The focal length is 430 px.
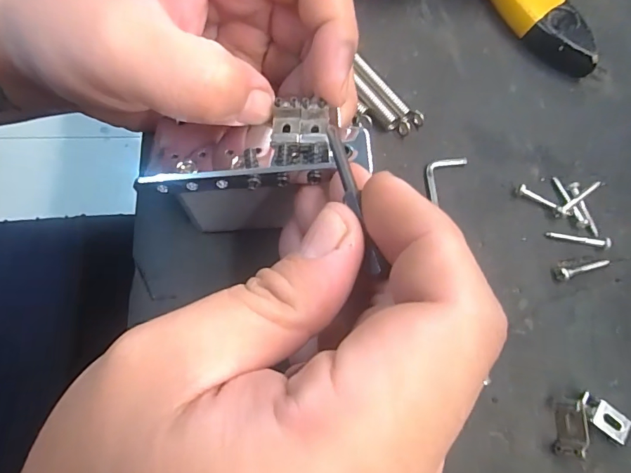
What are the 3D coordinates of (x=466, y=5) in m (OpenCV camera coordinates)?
(0.084, -0.129, 0.243)

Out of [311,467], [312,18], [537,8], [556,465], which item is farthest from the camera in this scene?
[537,8]

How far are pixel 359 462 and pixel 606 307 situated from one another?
17.0 cm

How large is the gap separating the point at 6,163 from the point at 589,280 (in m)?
1.242

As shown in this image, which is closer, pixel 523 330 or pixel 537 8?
pixel 523 330

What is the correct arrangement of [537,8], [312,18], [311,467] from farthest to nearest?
[537,8] → [312,18] → [311,467]

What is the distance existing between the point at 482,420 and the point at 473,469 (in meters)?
0.019

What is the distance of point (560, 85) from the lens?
0.751 ft

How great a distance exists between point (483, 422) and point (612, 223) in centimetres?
11.1

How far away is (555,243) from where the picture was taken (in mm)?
199

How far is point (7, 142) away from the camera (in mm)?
1035

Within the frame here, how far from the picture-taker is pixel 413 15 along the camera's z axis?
9.43 inches

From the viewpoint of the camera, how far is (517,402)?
176mm

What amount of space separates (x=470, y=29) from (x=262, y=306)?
21.3cm

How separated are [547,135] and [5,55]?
0.244 meters

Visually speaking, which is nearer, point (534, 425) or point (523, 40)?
point (534, 425)

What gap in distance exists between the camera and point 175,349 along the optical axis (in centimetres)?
9.7

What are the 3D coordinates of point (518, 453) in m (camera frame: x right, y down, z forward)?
(0.079, 0.085, 0.170)

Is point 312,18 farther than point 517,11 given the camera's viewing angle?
No

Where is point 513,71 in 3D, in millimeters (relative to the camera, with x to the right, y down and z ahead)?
(106, -88, 232)

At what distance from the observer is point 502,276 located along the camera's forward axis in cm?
19.2

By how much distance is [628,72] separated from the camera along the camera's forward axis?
23.4 centimetres

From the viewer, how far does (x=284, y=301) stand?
0.106 m
